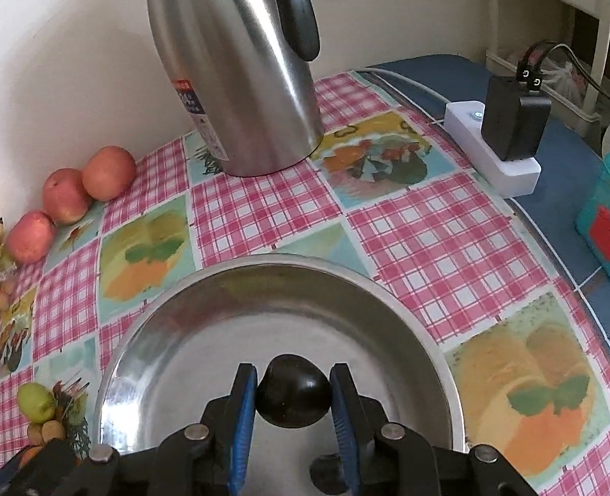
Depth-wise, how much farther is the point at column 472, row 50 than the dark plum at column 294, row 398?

32.1 centimetres

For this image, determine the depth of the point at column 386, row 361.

17.5 centimetres

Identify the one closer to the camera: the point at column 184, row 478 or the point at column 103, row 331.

the point at column 184, row 478

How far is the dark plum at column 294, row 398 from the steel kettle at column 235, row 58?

24.1 centimetres

